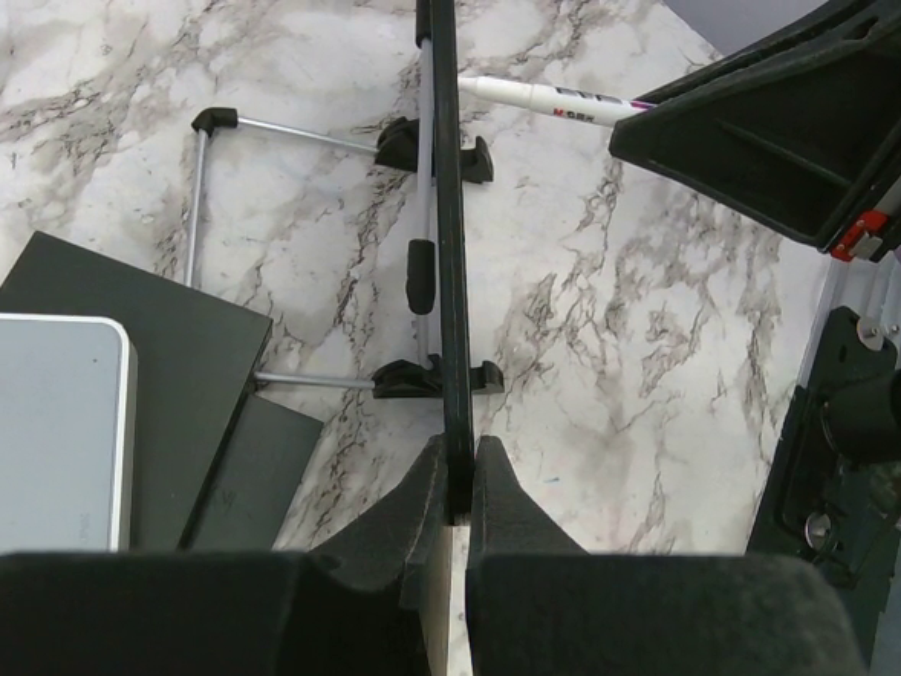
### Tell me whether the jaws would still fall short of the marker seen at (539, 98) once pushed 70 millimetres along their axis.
yes

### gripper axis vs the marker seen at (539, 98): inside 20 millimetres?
no

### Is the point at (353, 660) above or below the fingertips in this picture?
below

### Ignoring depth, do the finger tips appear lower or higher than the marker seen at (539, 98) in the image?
lower

